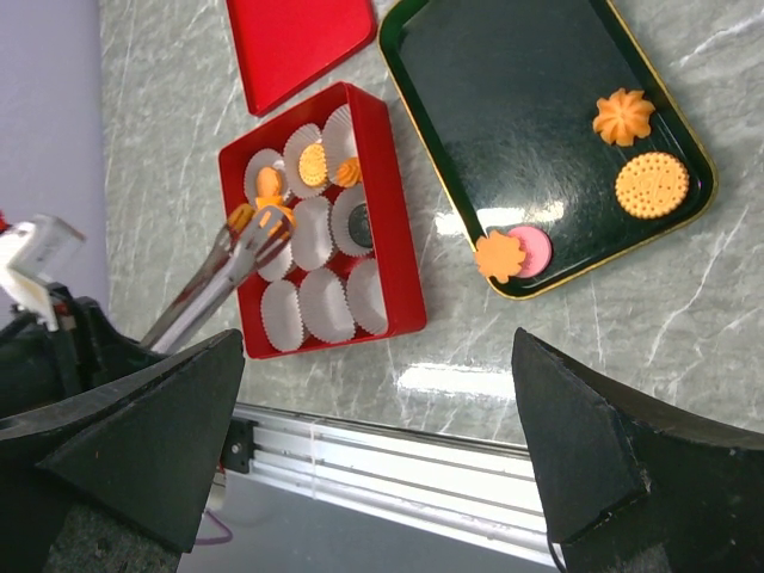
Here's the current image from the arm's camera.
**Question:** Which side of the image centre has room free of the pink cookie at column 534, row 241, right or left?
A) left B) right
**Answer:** A)

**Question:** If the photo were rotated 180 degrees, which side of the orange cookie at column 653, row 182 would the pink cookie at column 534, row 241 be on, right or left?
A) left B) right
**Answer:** B)

